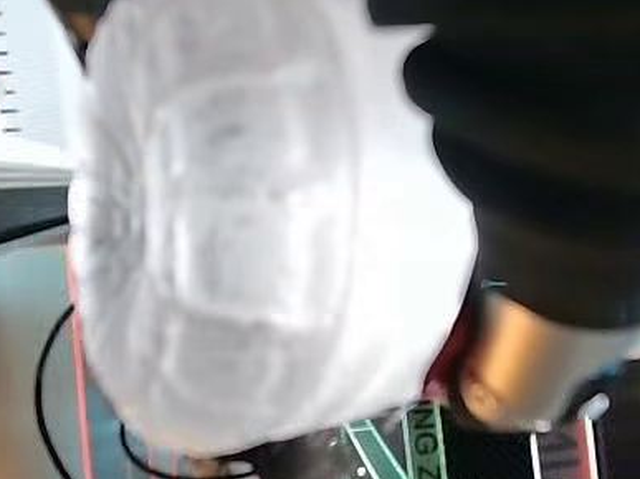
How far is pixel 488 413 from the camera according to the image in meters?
0.106

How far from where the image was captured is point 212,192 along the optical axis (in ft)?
0.240

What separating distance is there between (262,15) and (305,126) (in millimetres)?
15

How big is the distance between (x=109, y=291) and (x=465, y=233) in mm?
57

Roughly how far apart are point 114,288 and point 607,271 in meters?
0.068

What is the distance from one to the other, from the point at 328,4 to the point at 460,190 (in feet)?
0.096

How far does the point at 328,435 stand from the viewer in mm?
212

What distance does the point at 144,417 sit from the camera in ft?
0.254

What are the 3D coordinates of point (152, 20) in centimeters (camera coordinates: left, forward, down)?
(2.2, 7.2, -2.9)

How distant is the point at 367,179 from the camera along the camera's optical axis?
0.078 meters

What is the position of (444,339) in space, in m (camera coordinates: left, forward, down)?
(-0.023, 0.095, 0.018)

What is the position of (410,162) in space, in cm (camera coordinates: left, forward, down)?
(-1.3, 7.9, -1.1)

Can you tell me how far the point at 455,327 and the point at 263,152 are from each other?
0.157ft

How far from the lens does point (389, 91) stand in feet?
0.247

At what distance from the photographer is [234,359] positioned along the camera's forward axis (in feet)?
0.260

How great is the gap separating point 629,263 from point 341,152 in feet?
0.127

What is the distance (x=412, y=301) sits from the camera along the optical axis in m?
0.088

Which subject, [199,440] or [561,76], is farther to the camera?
[199,440]

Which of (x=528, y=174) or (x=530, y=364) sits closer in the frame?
(x=528, y=174)

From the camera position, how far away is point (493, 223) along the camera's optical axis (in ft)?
0.229
